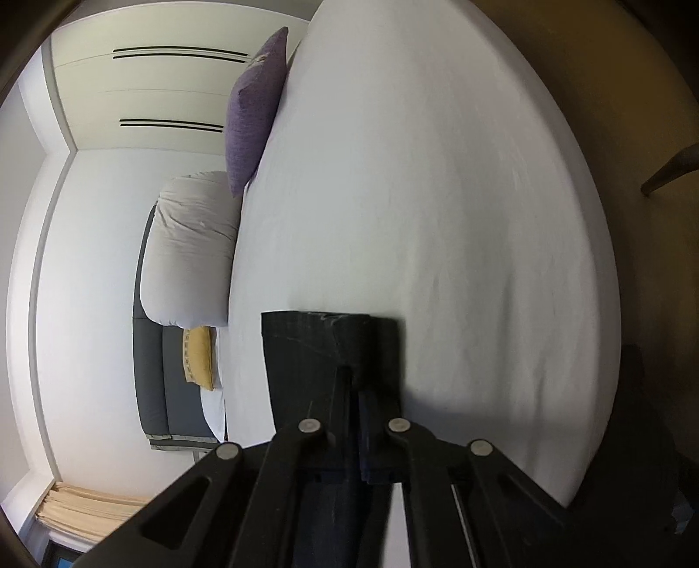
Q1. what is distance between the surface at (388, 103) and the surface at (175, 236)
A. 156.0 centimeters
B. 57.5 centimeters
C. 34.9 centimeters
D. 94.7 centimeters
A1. D.

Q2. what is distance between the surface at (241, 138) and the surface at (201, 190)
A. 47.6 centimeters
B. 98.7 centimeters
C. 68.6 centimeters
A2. A.

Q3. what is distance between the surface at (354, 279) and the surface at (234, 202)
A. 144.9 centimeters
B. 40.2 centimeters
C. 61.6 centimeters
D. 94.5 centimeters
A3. D.

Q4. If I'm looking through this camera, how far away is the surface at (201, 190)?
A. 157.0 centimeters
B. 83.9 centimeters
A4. B.

